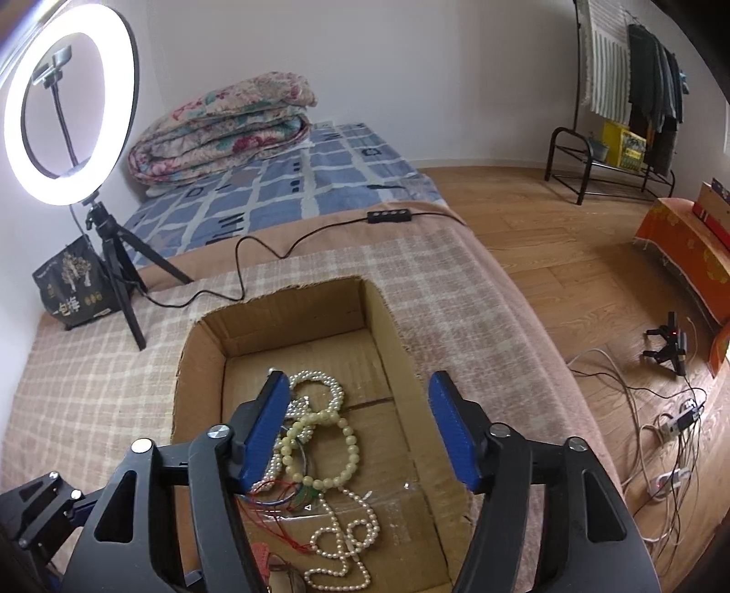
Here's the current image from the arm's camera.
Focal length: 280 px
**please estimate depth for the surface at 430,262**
About 33.7 centimeters

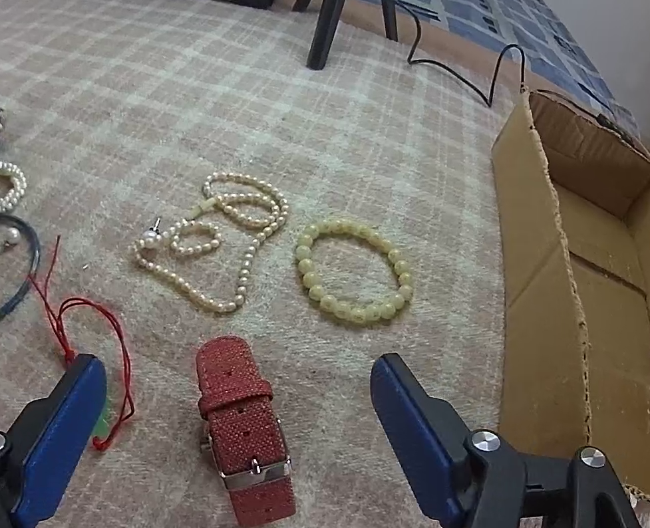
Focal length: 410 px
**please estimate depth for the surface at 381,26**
About 40.3 centimeters

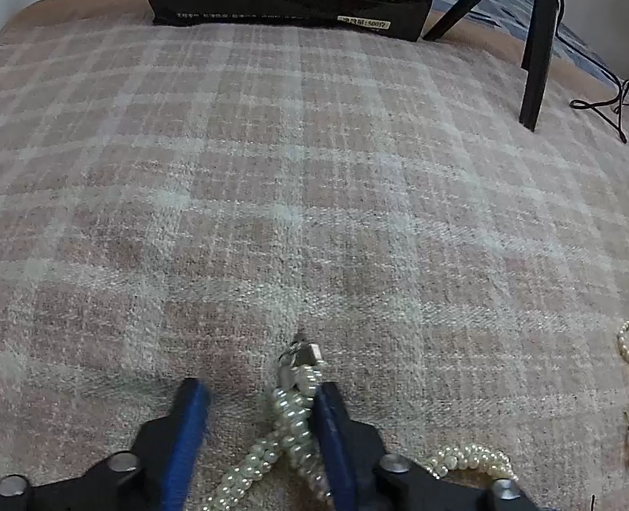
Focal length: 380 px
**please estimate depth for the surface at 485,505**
About 6.3 centimeters

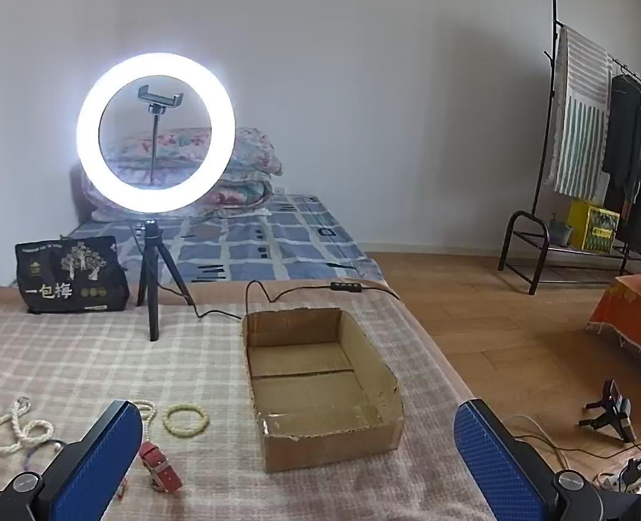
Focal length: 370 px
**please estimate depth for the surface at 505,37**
About 169.7 centimeters

